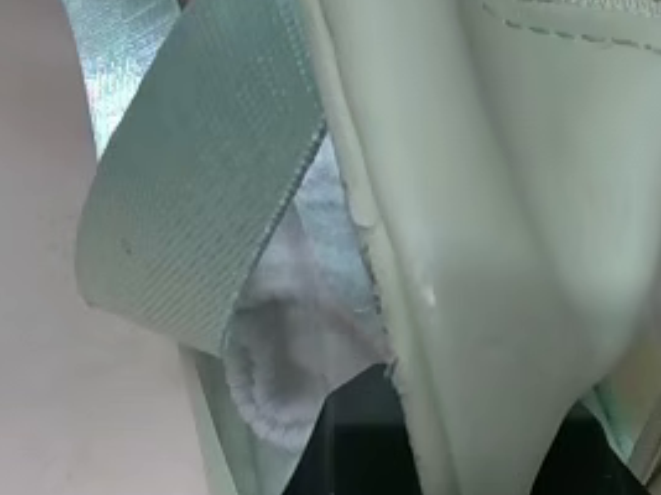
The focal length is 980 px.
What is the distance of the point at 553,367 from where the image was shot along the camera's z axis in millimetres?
66

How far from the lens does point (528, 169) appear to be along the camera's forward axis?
7.4cm

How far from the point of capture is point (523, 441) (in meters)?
0.07

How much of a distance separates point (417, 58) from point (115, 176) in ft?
0.26

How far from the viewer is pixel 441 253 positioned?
6.3cm

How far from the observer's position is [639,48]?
0.08 m

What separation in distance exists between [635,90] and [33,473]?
159mm

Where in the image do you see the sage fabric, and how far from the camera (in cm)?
(432, 320), 6.2 cm

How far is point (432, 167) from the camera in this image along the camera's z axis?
6.6 cm

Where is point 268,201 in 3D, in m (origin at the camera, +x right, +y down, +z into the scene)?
(-0.008, -0.006, 0.123)

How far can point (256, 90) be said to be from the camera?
11.5 centimetres

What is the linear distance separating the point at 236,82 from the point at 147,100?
0.062 ft

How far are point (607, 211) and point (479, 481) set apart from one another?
23 mm

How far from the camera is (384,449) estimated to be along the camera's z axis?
70 millimetres

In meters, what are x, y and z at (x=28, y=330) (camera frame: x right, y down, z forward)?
(-0.066, 0.018, 0.214)
